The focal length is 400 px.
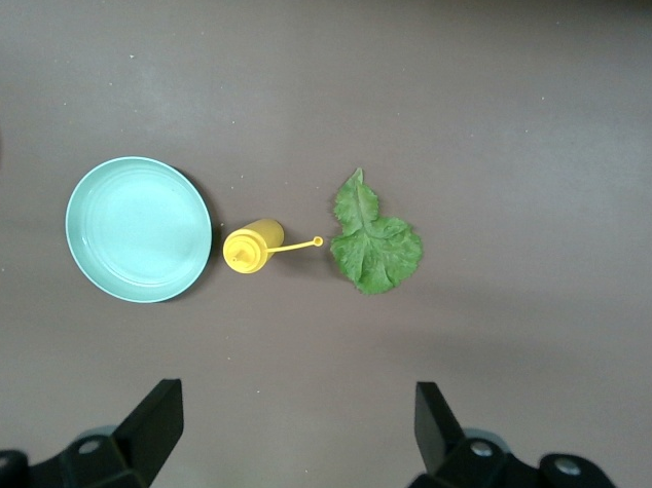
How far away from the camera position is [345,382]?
586 millimetres

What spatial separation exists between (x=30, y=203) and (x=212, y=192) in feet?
0.854

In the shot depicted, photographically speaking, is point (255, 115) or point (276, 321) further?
point (276, 321)

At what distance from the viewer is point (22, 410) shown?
0.607m

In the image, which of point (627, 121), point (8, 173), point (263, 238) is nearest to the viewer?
point (263, 238)

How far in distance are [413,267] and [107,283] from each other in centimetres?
42.5

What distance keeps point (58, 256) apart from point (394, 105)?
51.7 cm

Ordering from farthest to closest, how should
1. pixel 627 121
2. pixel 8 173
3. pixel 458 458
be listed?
pixel 8 173 > pixel 627 121 > pixel 458 458

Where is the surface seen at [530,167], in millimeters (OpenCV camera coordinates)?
(274, -102, 530)

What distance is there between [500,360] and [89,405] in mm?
620

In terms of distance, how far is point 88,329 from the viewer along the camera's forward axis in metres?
0.585

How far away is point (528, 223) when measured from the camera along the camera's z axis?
0.542 m

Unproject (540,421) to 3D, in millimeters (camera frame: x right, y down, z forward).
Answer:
(321, 267, 587)

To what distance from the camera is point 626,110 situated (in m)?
0.516

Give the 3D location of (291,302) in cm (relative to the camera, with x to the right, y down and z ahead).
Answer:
(-4.9, 8.4, 56.9)

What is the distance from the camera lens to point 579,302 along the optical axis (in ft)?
1.826

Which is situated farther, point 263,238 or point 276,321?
point 276,321

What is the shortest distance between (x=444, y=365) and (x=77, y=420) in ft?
1.853

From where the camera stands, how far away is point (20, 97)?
53.4 centimetres

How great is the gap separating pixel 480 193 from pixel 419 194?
0.084 meters

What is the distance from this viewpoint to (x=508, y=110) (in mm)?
520

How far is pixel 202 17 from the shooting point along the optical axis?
512 mm
